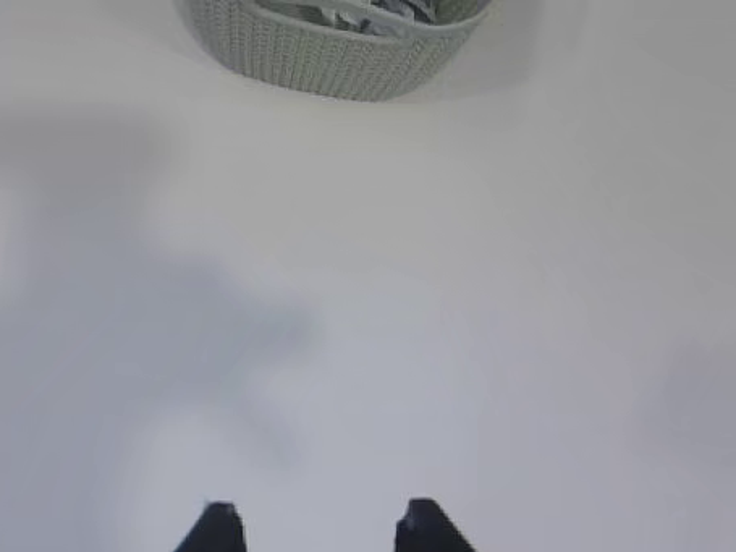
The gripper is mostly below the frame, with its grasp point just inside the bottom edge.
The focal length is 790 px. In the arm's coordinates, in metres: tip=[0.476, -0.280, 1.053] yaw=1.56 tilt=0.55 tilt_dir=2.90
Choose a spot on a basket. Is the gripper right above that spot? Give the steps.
Basket: at (322, 39)
Spot straight below the gripper: (234, 467)
Gap right in the image ≈ 0.037 m
Gap up in the image ≈ 0.191 m
Image right, in the arm's axes = (cos(yaw), sin(yaw)) = (cos(1.56), sin(1.56)) = (0.011, 1.000)
Image up, in the arm's axes = (-sin(yaw), cos(yaw)) = (-1.000, 0.011)
Move = gap right * image right + gap up * image up = 0.037 * (0.011, 1.000) + 0.191 * (-1.000, 0.011) = (-0.191, 0.039) m
Target = tip + move = (0.476, -0.280) + (-0.191, 0.039) = (0.285, -0.241) m
Length of the move = sqrt((-0.191)^2 + 0.039^2) = 0.195 m
Lined up (within 0.02 m)? 0.195 >= 0.02, so no
